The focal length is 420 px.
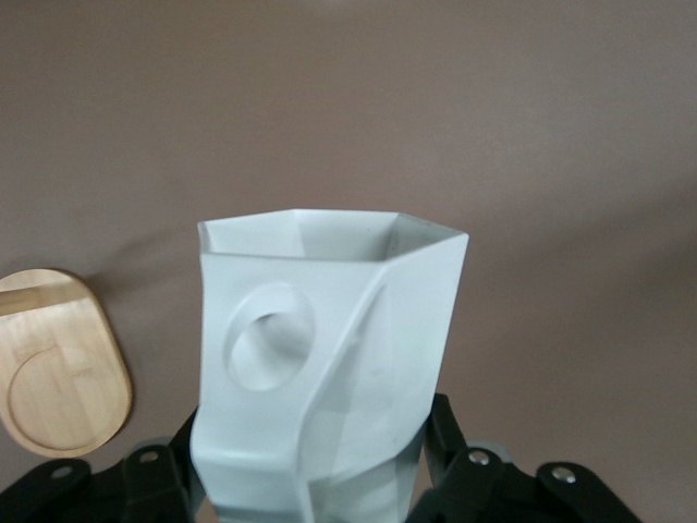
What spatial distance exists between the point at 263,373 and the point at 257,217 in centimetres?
7.1

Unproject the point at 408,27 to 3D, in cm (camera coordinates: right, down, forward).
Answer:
(7.1, -29.5, 51.9)

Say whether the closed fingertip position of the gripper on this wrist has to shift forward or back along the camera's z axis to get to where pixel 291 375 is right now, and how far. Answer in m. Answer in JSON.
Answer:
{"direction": "back", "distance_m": 0.057}

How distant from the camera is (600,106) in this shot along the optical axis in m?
0.558

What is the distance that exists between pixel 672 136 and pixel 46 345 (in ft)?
2.732

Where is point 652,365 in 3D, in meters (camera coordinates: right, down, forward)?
(0.420, 0.139, 0.583)

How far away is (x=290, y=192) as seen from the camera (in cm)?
50.8

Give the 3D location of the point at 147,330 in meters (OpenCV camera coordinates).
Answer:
(-0.239, 0.075, 0.492)

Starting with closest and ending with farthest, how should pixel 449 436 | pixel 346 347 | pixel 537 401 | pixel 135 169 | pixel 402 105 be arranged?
pixel 346 347 < pixel 449 436 < pixel 135 169 < pixel 402 105 < pixel 537 401

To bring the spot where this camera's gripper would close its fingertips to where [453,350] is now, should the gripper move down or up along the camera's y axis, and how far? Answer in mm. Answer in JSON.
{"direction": "down", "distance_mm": 46}

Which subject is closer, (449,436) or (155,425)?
(449,436)

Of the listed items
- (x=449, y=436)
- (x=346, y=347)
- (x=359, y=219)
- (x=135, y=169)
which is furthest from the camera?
(x=135, y=169)

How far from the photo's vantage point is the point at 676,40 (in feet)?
1.864

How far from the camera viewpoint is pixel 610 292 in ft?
1.869

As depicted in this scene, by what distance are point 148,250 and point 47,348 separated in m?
0.154

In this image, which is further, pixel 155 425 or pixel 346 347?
pixel 155 425

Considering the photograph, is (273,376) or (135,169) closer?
(273,376)

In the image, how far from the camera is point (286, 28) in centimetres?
50.0

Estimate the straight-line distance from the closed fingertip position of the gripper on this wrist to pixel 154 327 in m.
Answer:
0.396

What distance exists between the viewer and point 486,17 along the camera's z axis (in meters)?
0.532

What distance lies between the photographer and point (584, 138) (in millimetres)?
556

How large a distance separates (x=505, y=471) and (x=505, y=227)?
18.88 inches

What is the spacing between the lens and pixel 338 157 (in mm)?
514

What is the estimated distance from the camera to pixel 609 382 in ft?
1.886

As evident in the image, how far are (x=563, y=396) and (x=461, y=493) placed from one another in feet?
1.822

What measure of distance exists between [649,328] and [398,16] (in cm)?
53.5

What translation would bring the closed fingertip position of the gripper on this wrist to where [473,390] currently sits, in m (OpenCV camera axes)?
(0.168, 0.100, 0.384)
